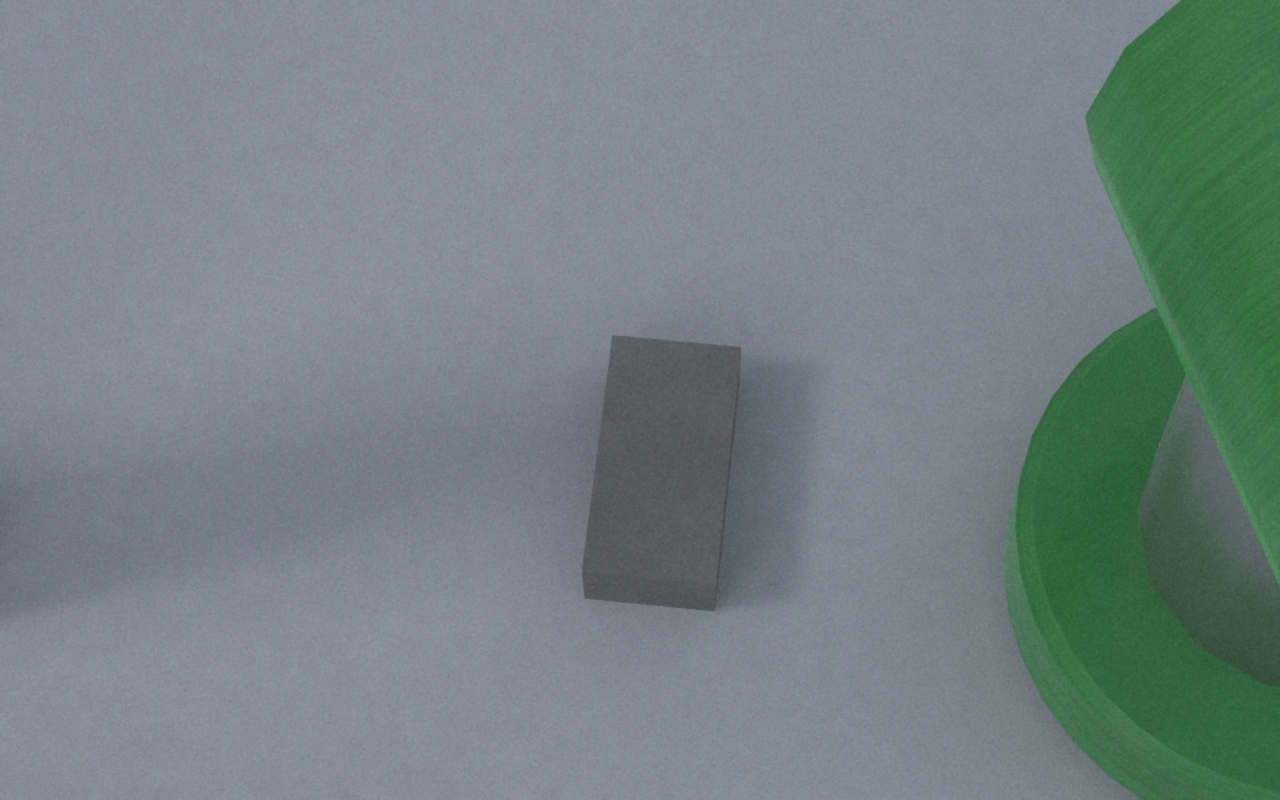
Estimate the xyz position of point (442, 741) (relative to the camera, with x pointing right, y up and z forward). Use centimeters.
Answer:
(-5.0, -8.6, 66.1)

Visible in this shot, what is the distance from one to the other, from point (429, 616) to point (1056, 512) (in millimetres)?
161

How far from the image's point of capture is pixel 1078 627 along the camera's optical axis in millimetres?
634

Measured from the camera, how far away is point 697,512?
0.665 metres

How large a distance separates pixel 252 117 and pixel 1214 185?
32.4 cm

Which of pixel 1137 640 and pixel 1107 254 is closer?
pixel 1137 640

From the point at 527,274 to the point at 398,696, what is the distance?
12.4 cm

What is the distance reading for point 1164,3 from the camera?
2.457 ft

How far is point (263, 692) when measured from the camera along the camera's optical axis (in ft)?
2.190

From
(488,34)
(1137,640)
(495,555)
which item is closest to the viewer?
(1137,640)

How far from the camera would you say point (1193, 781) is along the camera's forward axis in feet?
2.036

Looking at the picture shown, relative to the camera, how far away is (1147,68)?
51.7cm

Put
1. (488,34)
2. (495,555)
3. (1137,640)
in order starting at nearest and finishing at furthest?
(1137,640)
(495,555)
(488,34)

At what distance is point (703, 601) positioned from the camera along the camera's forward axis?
26.33 inches

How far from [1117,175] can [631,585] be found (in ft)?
0.615

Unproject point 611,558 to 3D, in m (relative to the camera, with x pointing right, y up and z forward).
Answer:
(-0.007, -0.040, 0.660)

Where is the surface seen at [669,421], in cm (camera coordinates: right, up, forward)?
(0.8, -0.6, 67.6)

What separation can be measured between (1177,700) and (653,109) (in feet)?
0.742

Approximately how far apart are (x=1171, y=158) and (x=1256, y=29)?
3.0 centimetres

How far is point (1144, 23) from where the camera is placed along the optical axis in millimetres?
746

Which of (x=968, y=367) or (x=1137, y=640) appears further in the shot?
(x=968, y=367)

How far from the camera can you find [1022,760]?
656 mm

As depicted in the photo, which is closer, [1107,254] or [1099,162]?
[1099,162]
